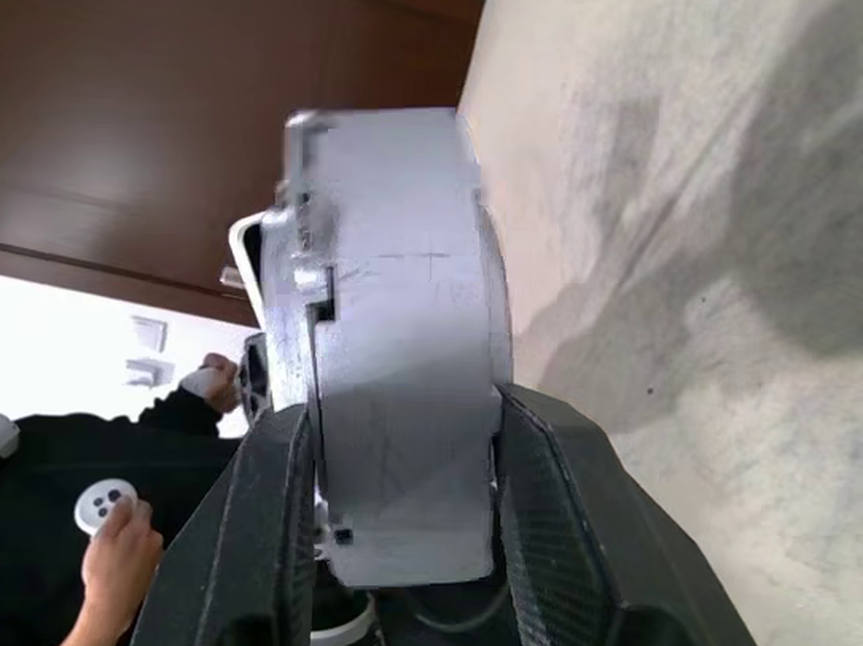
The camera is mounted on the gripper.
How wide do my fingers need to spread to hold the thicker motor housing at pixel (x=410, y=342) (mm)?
38 millimeters
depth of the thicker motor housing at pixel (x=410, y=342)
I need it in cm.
9.2 centimeters
